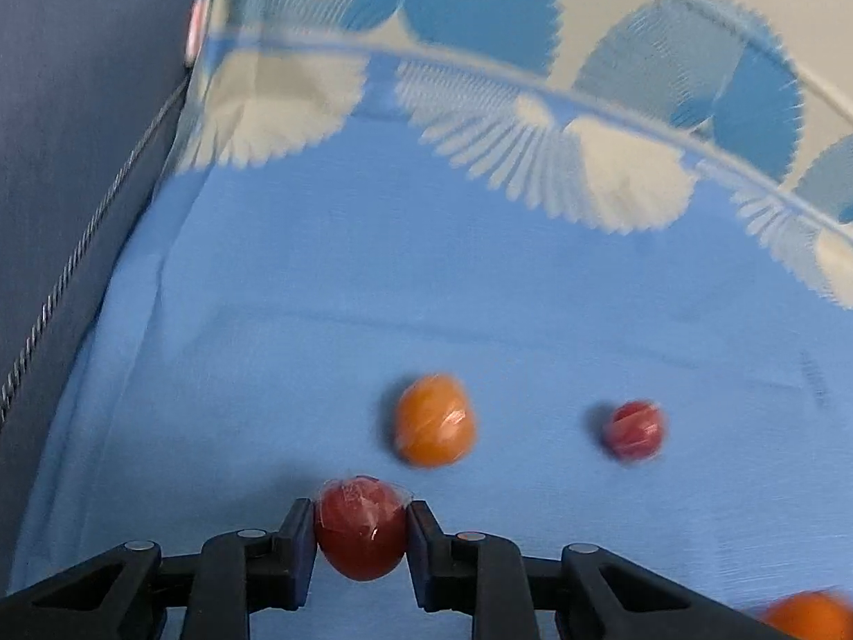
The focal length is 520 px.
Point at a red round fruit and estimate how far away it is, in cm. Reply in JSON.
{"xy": [361, 513], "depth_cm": 14.6}
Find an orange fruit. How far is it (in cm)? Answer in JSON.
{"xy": [434, 420], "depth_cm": 21.7}
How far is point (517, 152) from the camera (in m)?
0.359
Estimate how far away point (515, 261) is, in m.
0.307
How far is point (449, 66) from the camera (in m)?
0.364
